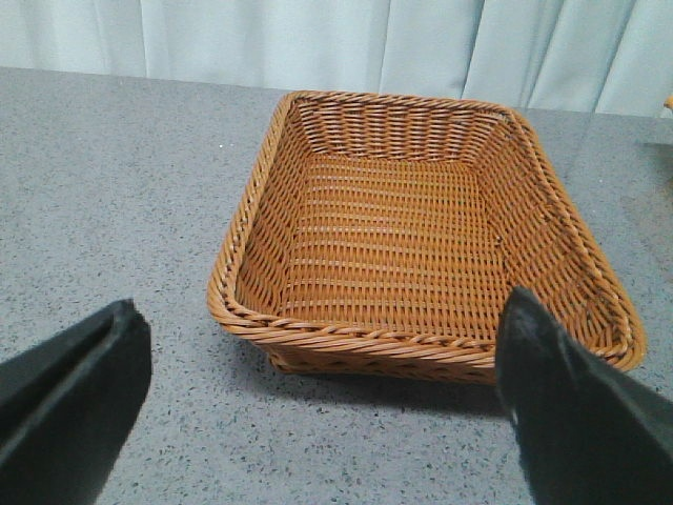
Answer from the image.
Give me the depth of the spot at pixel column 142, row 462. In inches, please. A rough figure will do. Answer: 11
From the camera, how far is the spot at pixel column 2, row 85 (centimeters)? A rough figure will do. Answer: 65
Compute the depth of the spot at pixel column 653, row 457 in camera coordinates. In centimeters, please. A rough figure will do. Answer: 6
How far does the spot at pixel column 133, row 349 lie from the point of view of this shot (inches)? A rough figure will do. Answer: 4
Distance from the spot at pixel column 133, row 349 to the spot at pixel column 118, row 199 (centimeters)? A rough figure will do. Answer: 41
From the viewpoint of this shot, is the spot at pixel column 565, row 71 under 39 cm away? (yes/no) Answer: no
